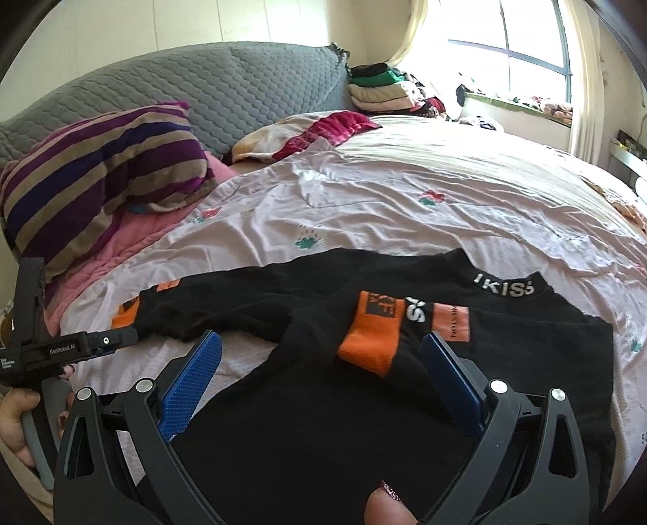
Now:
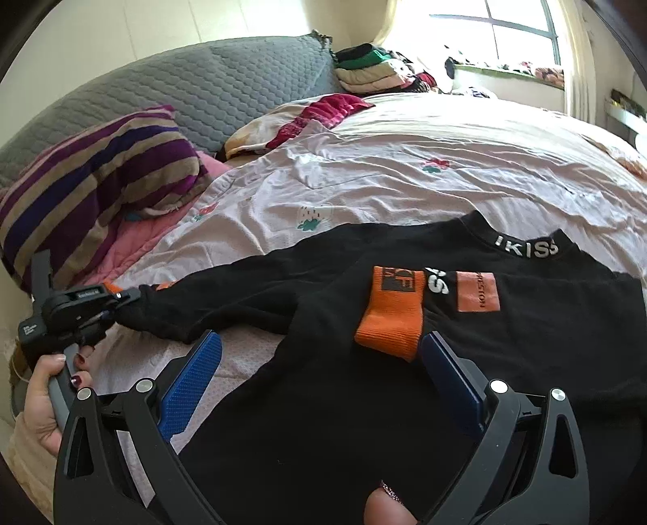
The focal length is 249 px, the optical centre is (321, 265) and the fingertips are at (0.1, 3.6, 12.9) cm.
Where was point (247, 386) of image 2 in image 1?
[239, 385]
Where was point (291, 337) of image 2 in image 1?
[282, 346]
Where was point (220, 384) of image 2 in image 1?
[213, 380]
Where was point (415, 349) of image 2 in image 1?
[389, 367]
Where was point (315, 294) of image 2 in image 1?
[305, 310]
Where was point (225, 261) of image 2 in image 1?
[224, 268]
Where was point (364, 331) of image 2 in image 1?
[346, 347]
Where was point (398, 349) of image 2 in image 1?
[374, 365]
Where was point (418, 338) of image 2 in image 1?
[392, 357]
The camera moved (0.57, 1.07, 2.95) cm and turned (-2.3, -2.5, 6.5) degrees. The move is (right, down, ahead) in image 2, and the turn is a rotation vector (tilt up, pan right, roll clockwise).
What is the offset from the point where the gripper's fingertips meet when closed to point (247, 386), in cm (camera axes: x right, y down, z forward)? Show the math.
In image 1: (239, 385)
Lens distortion: large, but it has little effect on this depth
Corrected for the turn = (239, 385) rotated by (2.3, 2.5, -6.5) degrees = (265, 379)
Disparity in x = 265 - 247 = 18 px
Pixels from centre = 265 - 321 = -56 px
Depth = (focal length × move right - pixels from centre × move ahead) / disparity = (249 × 0.57 - (-56) × 2.95) / 18 = (141.93 - (-165.2)) / 18 = 307.13 / 18 = 17.1 cm
Right of the camera ≈ -5.7 cm
Down from the camera ≈ 9.5 cm
From the fingertips = (right, down, depth) - fingertips = (-5.7, 9.5, 17.1) - (0.1, 3.6, 12.9) = (-5.8, 5.9, 4.2) cm
Between the fingers? no
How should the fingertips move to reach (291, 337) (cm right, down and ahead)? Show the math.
In image 1: (282, 346)
Lens distortion: small
Corrected for the turn = (282, 346) rotated by (2.3, 2.5, -6.5) degrees = (302, 338)
Disparity in x = 302 - 291 = 11 px
Pixels from centre = 302 - 321 = -19 px
Depth = (focal length × move right - pixels from centre × move ahead) / disparity = (249 × 0.57 - (-19) × 2.95) / 11 = (141.93 - (-56.05)) / 11 = 197.98 / 11 = 18.0 cm
Right of the camera ≈ -2.2 cm
Down from the camera ≈ 5.4 cm
From the fingertips = (right, down, depth) - fingertips = (-2.2, 5.4, 18.0) - (0.1, 3.6, 12.9) = (-2.3, 1.8, 5.1) cm
Between the fingers? no
